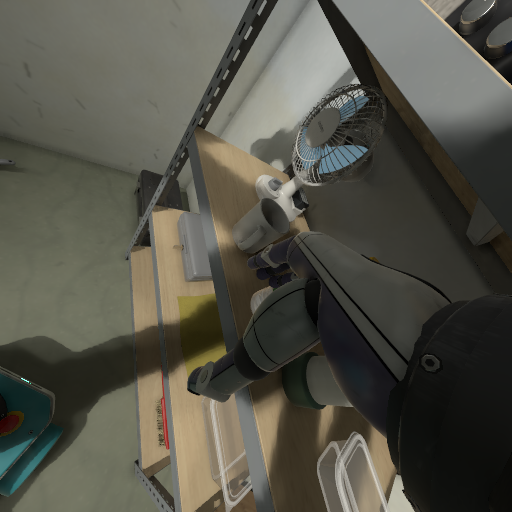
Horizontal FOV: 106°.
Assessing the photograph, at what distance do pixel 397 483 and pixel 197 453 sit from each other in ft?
1.659

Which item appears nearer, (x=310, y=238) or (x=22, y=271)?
(x=310, y=238)

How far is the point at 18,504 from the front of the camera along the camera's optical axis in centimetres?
54.6

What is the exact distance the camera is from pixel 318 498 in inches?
11.56

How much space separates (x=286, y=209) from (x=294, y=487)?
0.547 metres

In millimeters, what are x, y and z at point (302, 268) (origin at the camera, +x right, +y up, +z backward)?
(24, -7, -101)

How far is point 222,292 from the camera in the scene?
0.351 m

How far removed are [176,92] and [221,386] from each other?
116.9 cm

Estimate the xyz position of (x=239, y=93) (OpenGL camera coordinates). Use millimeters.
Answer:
(-81, 796, -939)

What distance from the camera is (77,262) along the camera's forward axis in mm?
849

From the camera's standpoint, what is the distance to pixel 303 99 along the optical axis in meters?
0.717

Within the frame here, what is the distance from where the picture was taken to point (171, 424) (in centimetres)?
49.3

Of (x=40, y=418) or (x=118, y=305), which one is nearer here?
(x=40, y=418)

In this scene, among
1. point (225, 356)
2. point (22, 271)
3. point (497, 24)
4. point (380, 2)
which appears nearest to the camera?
point (225, 356)

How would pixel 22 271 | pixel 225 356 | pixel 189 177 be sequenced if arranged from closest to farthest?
pixel 225 356 < pixel 22 271 < pixel 189 177

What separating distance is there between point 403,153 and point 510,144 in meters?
0.466

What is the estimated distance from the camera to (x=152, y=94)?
0.855 m

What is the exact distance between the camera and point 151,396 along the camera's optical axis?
2.470 feet

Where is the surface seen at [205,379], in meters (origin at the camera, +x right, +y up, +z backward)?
(-0.029, -0.070, -0.109)

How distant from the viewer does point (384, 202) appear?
20.37 inches

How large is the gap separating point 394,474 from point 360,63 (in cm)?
94.6

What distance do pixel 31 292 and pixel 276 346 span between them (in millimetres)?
1076

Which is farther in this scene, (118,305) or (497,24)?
(118,305)
